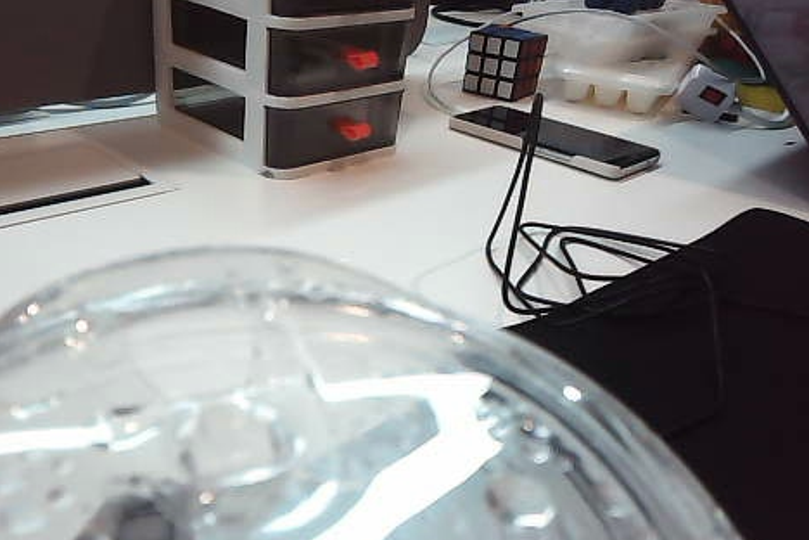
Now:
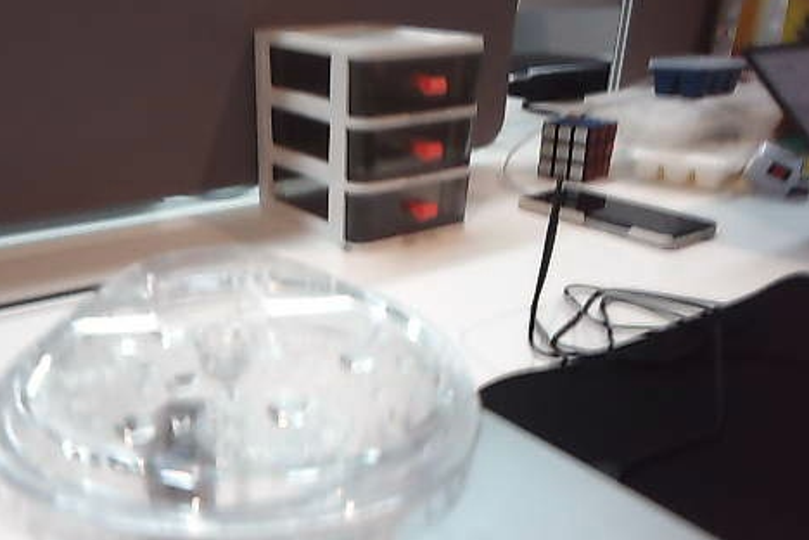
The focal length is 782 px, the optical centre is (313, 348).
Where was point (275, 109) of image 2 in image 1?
[176, 0]
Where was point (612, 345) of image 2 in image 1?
[585, 296]
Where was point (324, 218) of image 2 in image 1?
[238, 138]
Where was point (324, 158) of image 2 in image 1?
[239, 64]
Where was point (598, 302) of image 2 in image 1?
[557, 243]
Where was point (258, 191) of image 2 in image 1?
[154, 100]
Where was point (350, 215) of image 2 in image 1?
[270, 135]
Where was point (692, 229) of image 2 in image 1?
[637, 158]
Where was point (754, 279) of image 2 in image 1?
[707, 216]
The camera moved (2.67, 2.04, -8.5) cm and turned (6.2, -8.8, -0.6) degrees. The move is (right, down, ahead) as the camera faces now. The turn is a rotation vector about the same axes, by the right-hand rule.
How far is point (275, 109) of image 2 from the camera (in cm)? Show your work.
In image 1: (176, 0)
Lens distortion: small
Corrected for the turn = (176, 0) rotated by (-6.2, 8.8, 0.6) degrees = (304, 101)
Parallax in x = 304 − 275 = 29 px
Pixels from centre = 304 − 313 = -9 px
Depth = (focal length × move right − pixels from centre × move ahead) ÷ parallax = (782 × 2.67 − (-9) × (-8.5)) ÷ 29 = (2087.94 − 76.5) ÷ 29 = 2011.44 ÷ 29 = 69.4 cm
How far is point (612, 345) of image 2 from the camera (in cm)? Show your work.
In image 1: (585, 296)
Lens distortion: small
Corrected for the turn = (585, 296) rotated by (-6.2, 8.8, 0.6) degrees = (728, 384)
Parallax in x = 728 − 612 = 116 px
Pixels from centre = 728 − 313 = 415 px
Depth = (focal length × move right − pixels from centre × move ahead) ÷ parallax = (782 × 2.67 − 415 × (-8.5)) ÷ 116 = (2087.94 − (-3527.5)) ÷ 116 = 5615.44 ÷ 116 = 48.4 cm
